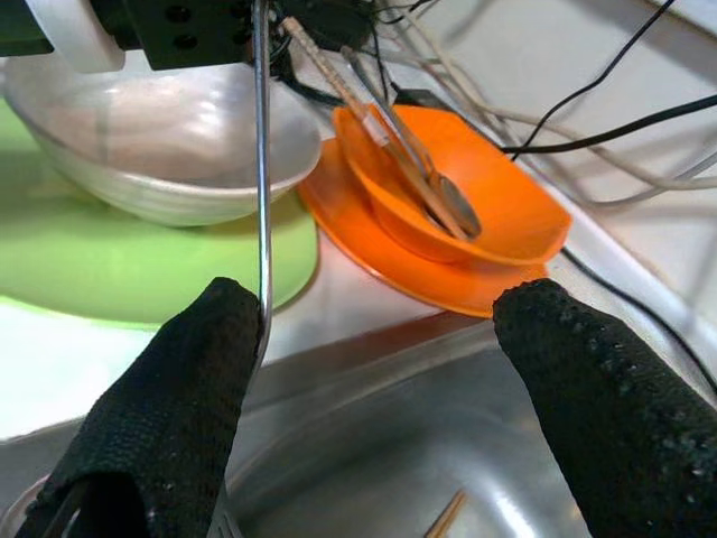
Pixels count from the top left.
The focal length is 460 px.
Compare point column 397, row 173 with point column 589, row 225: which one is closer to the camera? point column 397, row 173
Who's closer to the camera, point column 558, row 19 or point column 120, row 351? point column 120, row 351
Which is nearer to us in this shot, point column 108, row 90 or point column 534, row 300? point column 534, row 300
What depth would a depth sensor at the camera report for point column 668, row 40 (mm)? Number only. 365
